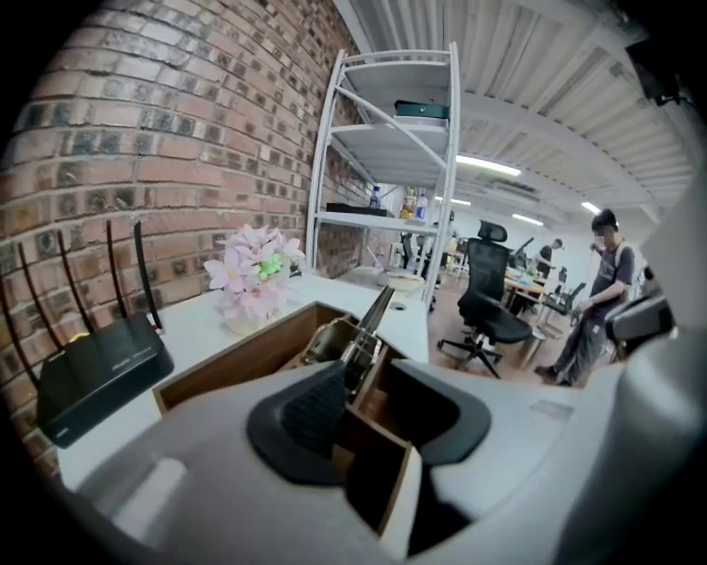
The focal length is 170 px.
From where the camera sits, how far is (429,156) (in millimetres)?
504

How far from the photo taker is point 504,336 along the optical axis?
0.857 meters

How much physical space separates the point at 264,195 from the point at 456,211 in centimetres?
495.4

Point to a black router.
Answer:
(99, 374)

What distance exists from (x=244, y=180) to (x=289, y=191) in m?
0.212

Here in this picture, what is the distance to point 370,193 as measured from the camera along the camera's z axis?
1.488 meters

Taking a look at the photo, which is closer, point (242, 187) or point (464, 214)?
point (242, 187)

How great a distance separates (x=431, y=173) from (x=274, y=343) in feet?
4.083

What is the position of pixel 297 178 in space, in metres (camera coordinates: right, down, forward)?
(-0.255, -0.440, 0.621)

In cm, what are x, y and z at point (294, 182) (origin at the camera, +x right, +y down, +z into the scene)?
(-26.4, -41.4, 61.2)

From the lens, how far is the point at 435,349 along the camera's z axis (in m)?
1.415

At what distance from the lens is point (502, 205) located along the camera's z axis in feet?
11.445

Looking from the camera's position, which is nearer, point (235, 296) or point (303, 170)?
point (235, 296)

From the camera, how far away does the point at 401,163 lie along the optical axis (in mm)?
898

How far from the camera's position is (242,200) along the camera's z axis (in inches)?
16.99

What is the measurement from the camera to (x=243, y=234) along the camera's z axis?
0.853 feet

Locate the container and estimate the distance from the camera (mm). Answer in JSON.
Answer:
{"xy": [238, 358], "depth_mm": 120}

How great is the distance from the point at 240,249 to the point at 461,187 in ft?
16.541
